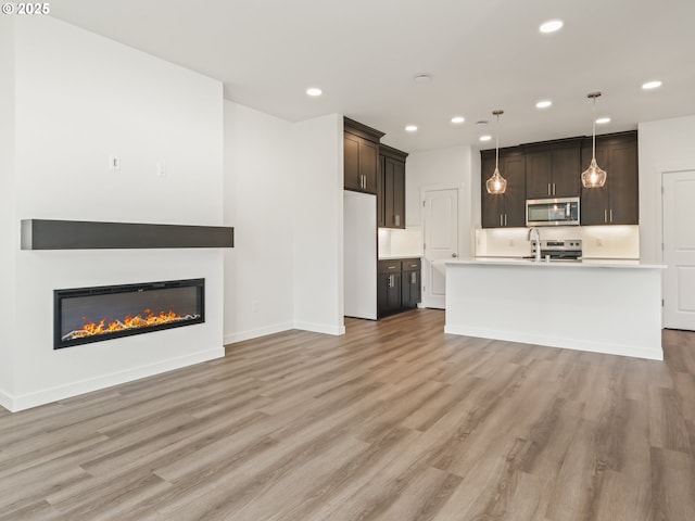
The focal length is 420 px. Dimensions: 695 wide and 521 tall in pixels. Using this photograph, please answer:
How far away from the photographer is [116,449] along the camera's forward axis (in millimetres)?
2418

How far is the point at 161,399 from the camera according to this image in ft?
10.5

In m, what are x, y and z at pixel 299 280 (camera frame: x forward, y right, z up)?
(5.91, -0.68, -0.28)

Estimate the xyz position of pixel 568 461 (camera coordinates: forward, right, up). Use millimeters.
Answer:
(2289, 1205, -1098)

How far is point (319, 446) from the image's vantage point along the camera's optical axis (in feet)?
8.04

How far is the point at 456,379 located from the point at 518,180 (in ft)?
16.2

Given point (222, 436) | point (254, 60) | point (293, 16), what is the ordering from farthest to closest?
point (254, 60) > point (293, 16) > point (222, 436)

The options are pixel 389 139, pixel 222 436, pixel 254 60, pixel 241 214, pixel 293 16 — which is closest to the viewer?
pixel 222 436

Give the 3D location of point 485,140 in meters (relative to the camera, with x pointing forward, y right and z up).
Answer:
(7.00, 2.31, 2.00)

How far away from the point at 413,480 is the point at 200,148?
140 inches

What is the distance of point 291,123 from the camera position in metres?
5.88

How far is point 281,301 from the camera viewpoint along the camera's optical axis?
18.9ft

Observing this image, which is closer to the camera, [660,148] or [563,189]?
[660,148]

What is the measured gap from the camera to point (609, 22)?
10.6 feet

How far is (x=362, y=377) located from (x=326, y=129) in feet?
11.1

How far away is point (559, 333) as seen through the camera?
484 cm

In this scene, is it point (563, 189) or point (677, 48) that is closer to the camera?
point (677, 48)

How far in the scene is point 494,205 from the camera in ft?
25.2

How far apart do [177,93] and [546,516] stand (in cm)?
427

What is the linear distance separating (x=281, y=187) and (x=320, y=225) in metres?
0.74

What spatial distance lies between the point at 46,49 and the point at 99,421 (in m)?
2.73

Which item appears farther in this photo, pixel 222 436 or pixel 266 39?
pixel 266 39

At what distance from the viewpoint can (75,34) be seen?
3283mm
